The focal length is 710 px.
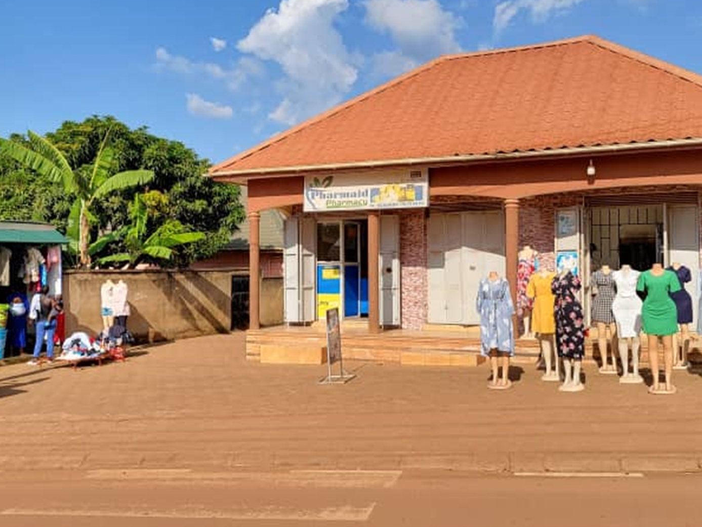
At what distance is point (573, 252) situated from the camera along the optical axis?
12.6 meters

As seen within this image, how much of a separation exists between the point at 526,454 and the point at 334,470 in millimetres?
1780

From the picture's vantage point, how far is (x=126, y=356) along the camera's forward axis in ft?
48.5

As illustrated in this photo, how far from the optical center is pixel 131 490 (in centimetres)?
621

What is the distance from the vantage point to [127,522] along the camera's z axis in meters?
5.14

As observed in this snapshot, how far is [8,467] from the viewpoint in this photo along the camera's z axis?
7414 millimetres

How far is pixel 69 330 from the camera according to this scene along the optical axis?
50.1 feet

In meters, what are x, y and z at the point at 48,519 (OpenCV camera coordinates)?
(-2.25, 1.90, 5.30)

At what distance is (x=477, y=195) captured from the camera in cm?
1228

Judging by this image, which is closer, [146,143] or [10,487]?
[10,487]

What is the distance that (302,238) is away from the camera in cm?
1485

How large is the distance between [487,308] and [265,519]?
5450mm

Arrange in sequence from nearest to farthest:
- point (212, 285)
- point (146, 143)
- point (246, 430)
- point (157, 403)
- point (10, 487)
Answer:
point (10, 487), point (246, 430), point (157, 403), point (212, 285), point (146, 143)

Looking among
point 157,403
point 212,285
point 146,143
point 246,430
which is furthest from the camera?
point 146,143

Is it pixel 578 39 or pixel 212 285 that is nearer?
pixel 578 39

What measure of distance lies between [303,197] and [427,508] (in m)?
8.96

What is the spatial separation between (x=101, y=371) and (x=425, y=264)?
21.0ft

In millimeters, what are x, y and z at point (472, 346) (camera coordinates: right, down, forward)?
(2088, 1417, 12190)

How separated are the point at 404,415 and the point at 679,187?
6916mm

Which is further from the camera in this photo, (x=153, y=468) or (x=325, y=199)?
(x=325, y=199)

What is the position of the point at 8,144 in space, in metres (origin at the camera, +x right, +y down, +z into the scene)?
(-7.15, -2.49, 14.88)

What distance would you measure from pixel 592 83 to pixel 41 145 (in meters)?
11.5

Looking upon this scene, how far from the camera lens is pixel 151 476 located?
6748 millimetres
